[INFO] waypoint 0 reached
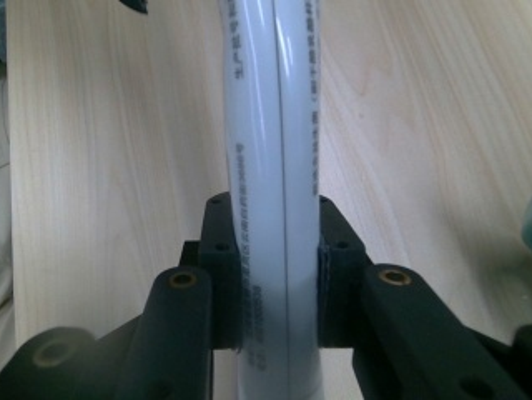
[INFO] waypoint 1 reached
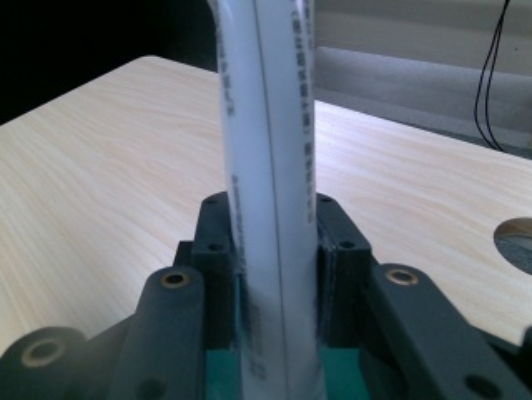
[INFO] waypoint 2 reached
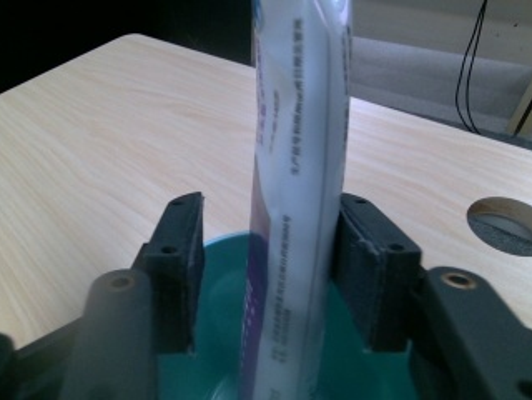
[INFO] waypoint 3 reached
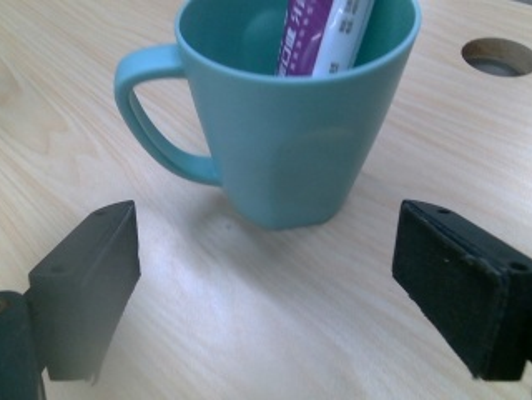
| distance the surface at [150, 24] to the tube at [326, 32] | 24.9 centimeters |
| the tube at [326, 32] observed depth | 14.4 centimeters |
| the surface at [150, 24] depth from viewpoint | 32.9 centimeters |
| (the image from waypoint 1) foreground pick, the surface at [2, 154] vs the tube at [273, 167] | the tube at [273, 167] |
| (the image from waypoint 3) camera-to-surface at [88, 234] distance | 7.7 centimeters |
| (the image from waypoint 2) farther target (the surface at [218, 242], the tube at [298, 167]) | the surface at [218, 242] |
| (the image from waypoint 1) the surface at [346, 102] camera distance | 163.8 centimeters |
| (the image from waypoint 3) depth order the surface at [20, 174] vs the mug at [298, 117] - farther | the surface at [20, 174] |
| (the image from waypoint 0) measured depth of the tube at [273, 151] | 7.1 centimeters |
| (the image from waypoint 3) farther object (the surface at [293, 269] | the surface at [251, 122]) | the surface at [293, 269] |
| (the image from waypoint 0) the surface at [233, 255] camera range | 7.8 centimeters |
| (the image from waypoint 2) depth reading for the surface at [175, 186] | 30.0 centimeters |
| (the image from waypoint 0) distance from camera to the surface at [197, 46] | 24.8 centimeters |
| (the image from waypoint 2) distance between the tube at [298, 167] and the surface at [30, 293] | 24.0 centimeters |
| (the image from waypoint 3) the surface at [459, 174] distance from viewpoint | 21.7 centimeters |
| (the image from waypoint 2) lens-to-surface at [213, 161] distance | 31.9 centimeters |
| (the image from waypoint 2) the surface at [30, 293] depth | 23.3 centimeters |
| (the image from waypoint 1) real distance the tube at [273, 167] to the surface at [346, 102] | 166.0 centimeters |
